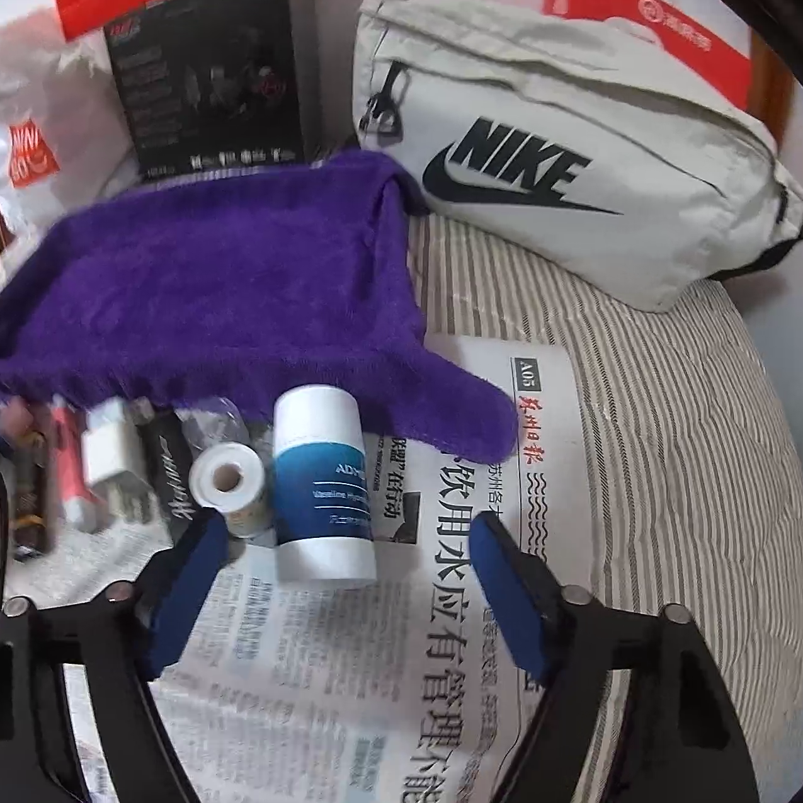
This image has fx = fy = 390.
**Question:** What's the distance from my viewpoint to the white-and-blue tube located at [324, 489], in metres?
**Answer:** 0.130 m

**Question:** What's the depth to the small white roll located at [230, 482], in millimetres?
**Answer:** 146 mm

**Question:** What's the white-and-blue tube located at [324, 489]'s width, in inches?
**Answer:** 1.4 in

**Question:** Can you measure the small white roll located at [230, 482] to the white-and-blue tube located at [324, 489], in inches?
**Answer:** 1.6 in

